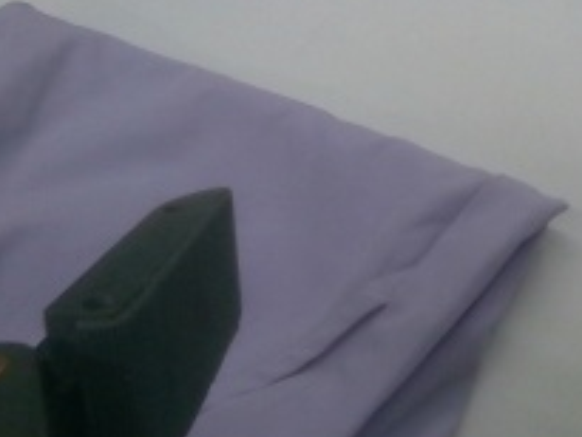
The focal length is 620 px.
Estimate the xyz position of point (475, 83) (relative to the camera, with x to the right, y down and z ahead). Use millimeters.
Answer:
(67, -49, 214)

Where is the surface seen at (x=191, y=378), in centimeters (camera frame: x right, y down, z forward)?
(-1.2, 2.0, 8.3)

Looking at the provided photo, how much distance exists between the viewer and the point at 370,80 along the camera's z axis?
22.6 centimetres

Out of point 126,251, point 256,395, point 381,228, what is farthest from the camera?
point 381,228

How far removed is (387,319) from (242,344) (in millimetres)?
42

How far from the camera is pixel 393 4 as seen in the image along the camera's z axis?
0.249 meters

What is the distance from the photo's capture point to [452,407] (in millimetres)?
147

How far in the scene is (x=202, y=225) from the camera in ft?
0.282

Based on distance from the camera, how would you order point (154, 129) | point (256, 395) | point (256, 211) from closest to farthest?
point (256, 395)
point (256, 211)
point (154, 129)

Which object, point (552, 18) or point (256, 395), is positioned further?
point (552, 18)

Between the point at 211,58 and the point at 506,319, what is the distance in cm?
15.7

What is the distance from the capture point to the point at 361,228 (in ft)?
0.572

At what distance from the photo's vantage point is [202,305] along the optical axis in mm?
85

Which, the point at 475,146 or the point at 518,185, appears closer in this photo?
the point at 518,185

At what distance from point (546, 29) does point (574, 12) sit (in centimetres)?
1.5

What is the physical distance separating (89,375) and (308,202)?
0.123 m

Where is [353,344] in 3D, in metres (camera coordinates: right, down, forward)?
(0.015, 0.030, 0.150)

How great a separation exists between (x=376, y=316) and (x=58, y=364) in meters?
0.094

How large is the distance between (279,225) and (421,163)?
0.046 metres

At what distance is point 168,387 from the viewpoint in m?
0.077

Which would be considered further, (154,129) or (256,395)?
(154,129)

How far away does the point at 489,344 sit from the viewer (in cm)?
15.9

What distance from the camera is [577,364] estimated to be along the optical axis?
150mm
